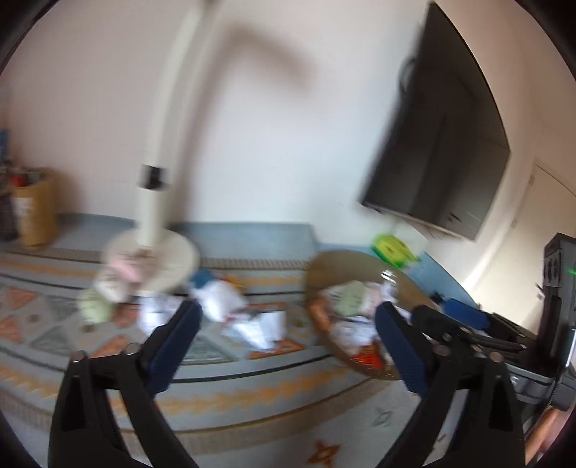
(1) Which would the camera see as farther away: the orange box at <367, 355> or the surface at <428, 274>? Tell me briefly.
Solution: Farther: the surface at <428, 274>
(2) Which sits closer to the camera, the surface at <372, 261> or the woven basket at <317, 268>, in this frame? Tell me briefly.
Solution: The woven basket at <317, 268>, I think.
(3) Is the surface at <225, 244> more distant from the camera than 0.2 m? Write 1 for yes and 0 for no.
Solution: 1
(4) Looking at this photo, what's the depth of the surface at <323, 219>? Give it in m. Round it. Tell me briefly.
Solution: I'd say 0.53 m.
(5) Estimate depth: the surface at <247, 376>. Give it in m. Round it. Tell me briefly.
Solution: The surface at <247, 376> sits about 0.22 m away.
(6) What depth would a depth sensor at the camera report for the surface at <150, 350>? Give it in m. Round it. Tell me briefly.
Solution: Close to 0.06 m.
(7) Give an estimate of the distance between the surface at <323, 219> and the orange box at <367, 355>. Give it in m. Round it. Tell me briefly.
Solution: Looks like 0.35 m.
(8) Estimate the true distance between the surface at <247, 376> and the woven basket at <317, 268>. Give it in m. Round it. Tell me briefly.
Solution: They're about 0.20 m apart.
